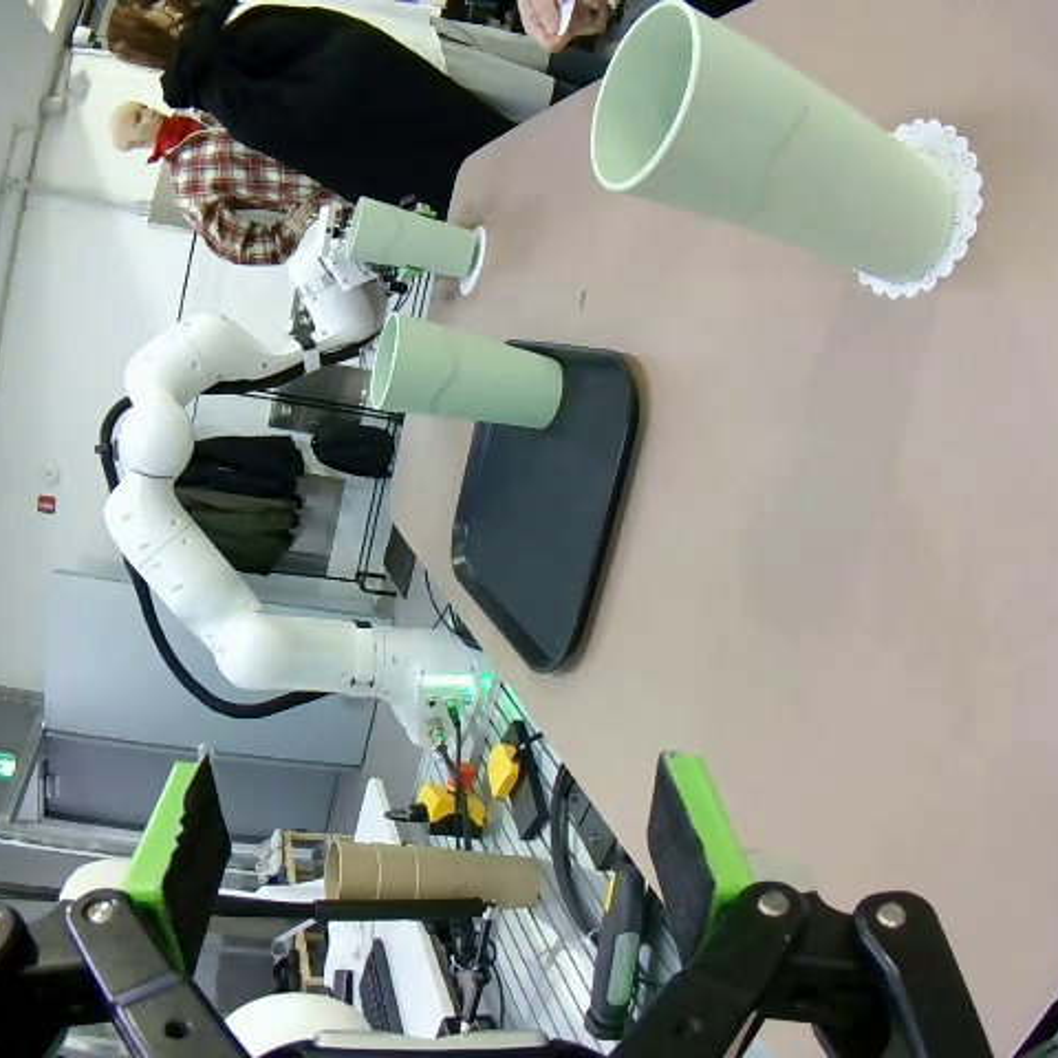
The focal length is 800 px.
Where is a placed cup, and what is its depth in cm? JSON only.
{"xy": [435, 369], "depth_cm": 65.0}
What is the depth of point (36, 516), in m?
4.360
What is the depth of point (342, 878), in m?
0.832
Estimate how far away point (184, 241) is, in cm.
404.3
